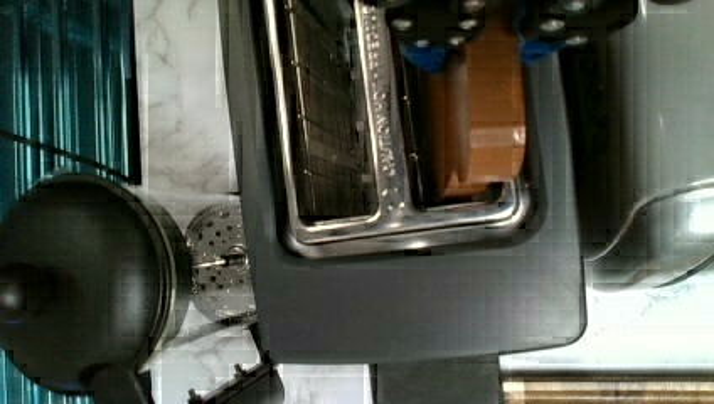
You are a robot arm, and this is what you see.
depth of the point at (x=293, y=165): 225 mm
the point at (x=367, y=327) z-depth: 207 mm
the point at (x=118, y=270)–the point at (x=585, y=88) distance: 202 mm
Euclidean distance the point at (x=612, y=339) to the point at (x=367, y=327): 220 mm
